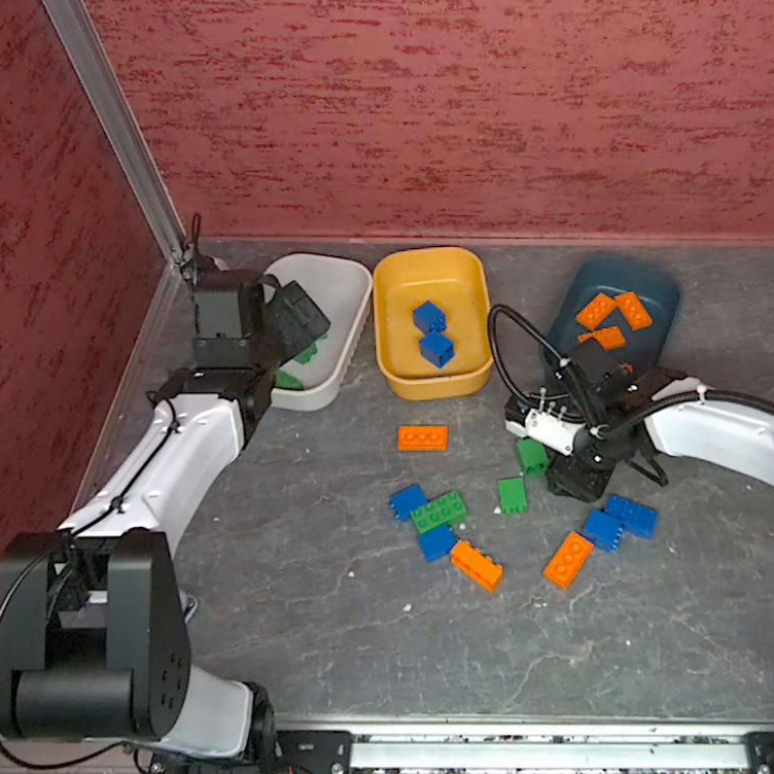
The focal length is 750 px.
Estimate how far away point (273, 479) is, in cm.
96.7
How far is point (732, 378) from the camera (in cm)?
110.0
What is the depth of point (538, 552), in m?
0.91
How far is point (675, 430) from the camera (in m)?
0.67
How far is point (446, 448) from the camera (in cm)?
99.3
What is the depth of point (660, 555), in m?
0.91
